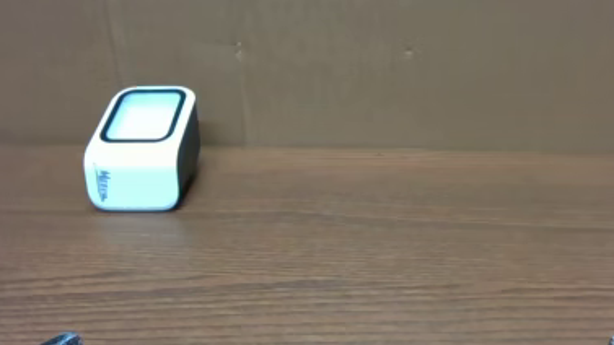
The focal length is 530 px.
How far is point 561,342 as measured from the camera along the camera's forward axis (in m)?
0.334

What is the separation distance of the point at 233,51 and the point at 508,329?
1.396 ft

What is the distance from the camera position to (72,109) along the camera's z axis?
0.683m

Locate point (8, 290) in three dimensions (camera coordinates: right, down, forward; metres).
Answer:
(-0.229, 0.091, 0.420)

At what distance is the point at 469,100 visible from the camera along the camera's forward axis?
1.957 ft

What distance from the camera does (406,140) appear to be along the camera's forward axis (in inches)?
24.79

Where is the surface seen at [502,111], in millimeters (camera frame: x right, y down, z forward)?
(226, -71, 596)

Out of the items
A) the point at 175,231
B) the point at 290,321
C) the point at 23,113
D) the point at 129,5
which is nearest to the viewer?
the point at 290,321

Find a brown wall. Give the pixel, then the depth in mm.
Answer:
(478, 12), 556 mm

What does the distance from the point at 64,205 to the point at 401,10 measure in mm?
404

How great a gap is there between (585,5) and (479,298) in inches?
13.87

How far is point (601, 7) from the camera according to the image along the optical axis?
533 millimetres

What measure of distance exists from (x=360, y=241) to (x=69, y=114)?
1.436ft

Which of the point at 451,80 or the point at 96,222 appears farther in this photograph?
the point at 451,80

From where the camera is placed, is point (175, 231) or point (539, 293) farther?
point (175, 231)

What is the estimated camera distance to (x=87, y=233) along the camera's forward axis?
0.492 m

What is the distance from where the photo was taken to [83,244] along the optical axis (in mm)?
475

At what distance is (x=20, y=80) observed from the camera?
0.678 metres
